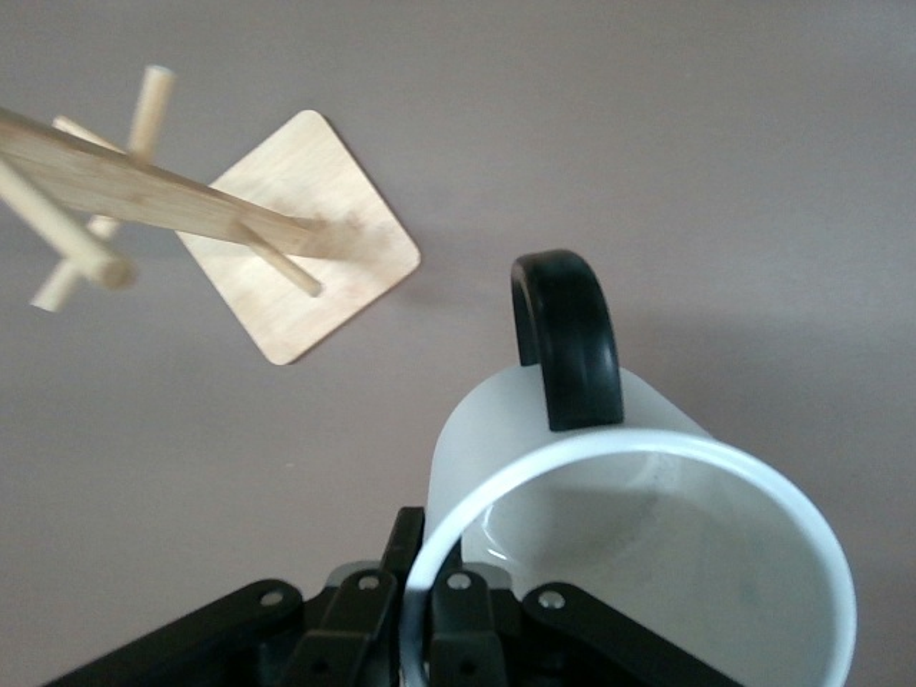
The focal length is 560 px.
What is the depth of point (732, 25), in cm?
43.6
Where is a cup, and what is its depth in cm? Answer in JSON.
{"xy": [627, 507], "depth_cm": 18.6}
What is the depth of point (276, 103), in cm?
46.9
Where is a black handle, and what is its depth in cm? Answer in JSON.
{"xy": [564, 332], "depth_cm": 10.9}
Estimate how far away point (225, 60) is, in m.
0.470
